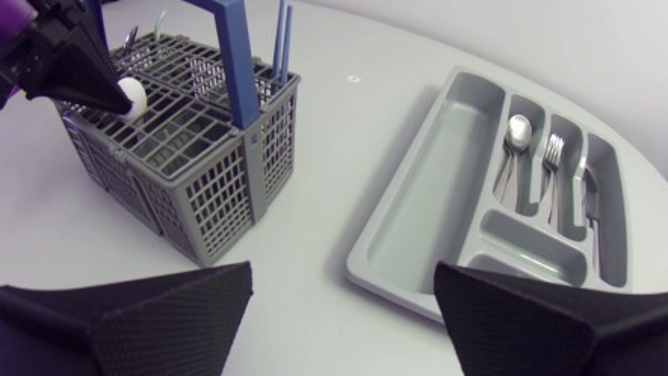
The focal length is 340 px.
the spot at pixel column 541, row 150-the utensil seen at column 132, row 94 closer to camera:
utensil seen at column 132, row 94
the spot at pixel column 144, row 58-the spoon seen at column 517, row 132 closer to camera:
spot at pixel column 144, row 58
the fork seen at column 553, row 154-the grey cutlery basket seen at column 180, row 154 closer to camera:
grey cutlery basket
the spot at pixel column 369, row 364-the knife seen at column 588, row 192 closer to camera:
spot at pixel column 369, row 364
